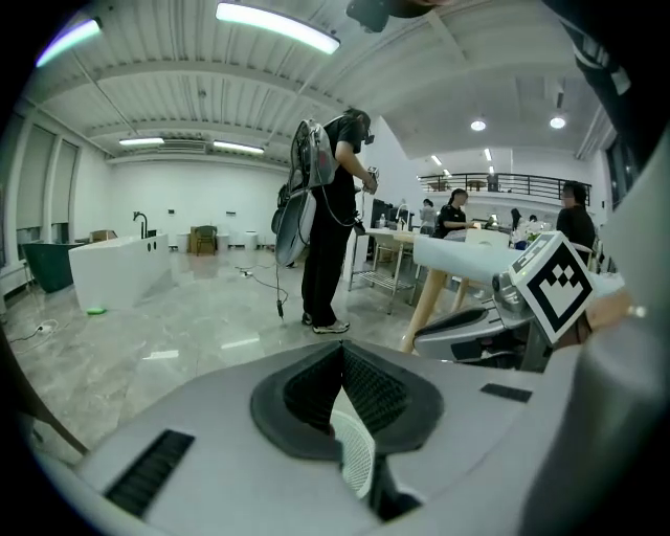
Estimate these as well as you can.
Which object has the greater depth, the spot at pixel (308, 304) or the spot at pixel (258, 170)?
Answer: the spot at pixel (258, 170)
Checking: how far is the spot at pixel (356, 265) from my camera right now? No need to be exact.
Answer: 228 cm
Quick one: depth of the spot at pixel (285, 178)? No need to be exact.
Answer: 459 cm
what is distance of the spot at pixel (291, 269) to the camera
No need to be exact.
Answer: 263 cm
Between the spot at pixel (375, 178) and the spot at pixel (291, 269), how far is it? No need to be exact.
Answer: 208 cm
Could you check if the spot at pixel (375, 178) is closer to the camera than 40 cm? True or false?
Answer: false
